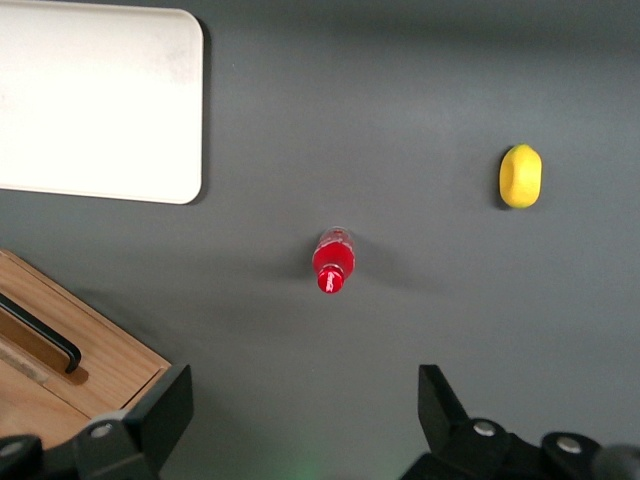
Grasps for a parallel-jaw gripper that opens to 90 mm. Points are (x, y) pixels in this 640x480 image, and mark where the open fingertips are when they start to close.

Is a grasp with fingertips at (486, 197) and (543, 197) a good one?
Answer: Yes

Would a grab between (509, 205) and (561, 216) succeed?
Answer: No

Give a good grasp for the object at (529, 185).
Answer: [[491, 193], [544, 161]]

